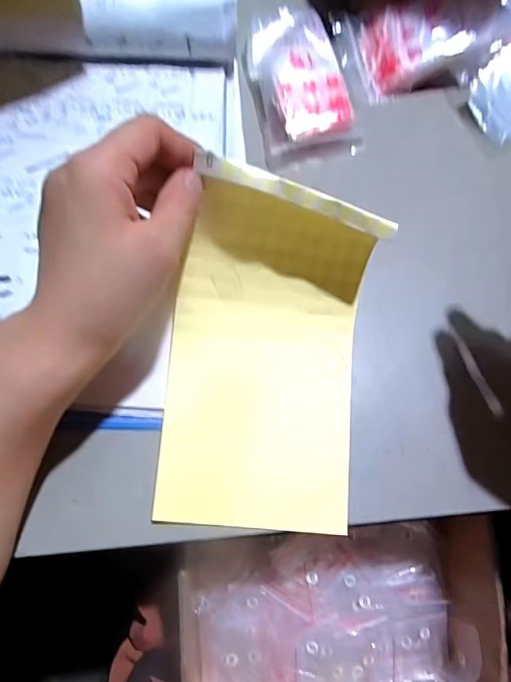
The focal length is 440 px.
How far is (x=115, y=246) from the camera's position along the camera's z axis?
21.9cm

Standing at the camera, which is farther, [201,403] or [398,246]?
[398,246]

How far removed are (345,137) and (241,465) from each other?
26.3cm

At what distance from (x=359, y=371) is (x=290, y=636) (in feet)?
0.777

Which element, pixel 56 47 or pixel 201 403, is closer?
pixel 201 403

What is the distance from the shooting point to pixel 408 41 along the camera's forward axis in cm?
39.5

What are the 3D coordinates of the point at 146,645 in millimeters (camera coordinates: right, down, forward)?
(-100, 280, 350)

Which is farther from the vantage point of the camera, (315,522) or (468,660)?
(468,660)

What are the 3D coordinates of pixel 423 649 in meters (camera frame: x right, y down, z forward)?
(0.154, 0.283, 0.359)

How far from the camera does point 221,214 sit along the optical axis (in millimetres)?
287

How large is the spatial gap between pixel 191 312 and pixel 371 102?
0.772 feet

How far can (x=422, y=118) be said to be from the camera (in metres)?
0.394

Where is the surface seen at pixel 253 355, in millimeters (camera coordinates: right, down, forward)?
(-2, 14, 307)

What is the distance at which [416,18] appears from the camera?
0.396 meters

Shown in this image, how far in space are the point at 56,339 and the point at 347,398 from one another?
0.188m

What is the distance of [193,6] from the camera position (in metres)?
0.358

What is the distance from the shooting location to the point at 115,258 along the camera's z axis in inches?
8.64

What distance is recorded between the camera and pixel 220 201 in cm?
28.4

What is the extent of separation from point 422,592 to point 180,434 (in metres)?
0.273

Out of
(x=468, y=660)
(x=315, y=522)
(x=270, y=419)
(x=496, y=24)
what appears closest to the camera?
(x=315, y=522)

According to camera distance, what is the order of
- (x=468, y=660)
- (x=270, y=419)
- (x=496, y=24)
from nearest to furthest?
(x=270, y=419) < (x=468, y=660) < (x=496, y=24)

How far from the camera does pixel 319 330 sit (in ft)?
1.029

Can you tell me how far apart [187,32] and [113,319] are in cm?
24.6
